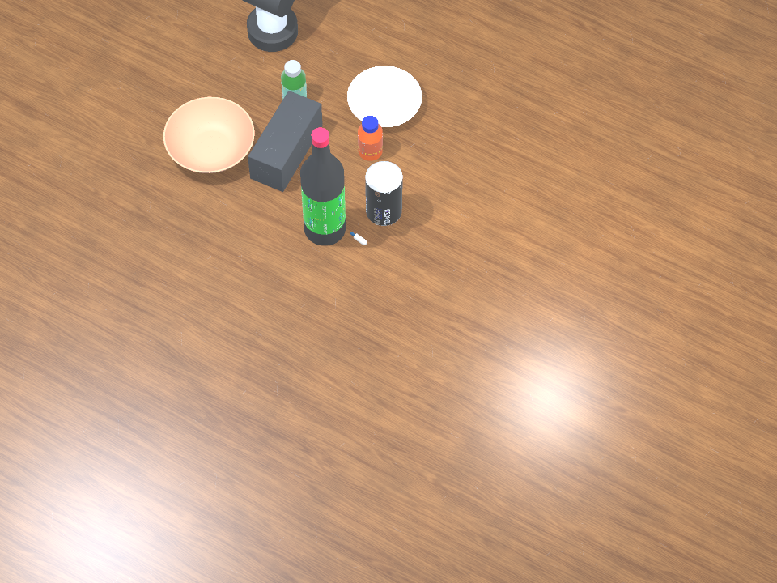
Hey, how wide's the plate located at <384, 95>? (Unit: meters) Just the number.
0.14
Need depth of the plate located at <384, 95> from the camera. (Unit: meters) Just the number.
3.49
